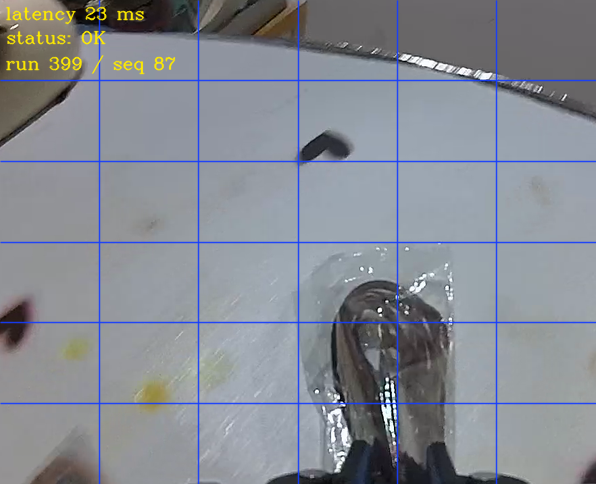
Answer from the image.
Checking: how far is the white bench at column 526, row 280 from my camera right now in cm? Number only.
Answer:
22
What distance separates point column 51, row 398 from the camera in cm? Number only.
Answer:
21
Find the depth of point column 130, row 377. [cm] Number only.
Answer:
21
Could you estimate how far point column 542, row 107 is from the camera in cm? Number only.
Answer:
30
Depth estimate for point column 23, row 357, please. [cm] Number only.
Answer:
22
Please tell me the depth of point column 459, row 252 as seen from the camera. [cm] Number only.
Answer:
23
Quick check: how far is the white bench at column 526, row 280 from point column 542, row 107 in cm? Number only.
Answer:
15
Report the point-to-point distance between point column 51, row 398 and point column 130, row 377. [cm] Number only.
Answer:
4
